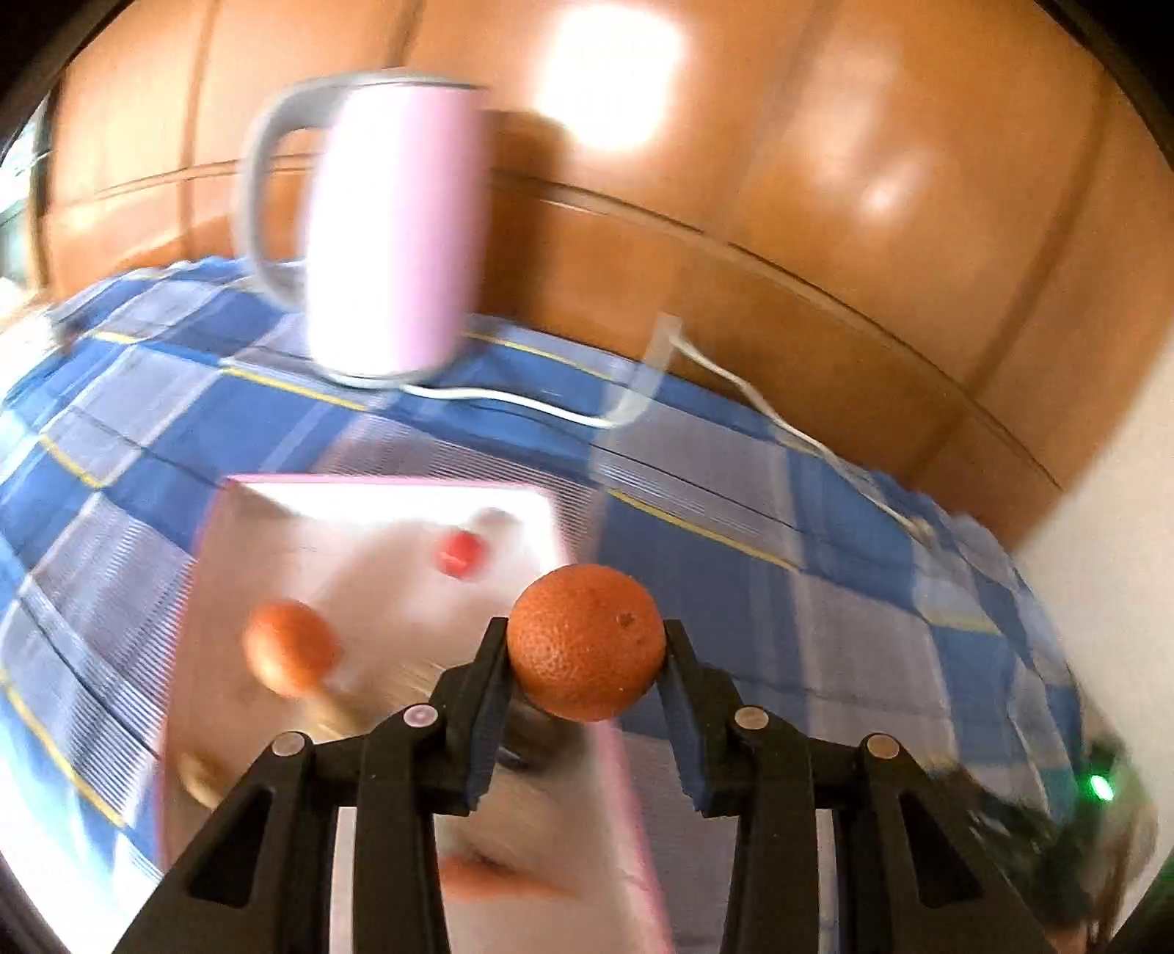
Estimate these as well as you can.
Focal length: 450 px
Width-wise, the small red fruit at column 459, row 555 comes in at 3 centimetres.
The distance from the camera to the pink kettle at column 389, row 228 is 23 centimetres.
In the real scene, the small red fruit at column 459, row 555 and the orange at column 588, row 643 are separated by 14 centimetres, point to point.
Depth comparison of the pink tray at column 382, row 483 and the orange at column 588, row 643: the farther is the pink tray.
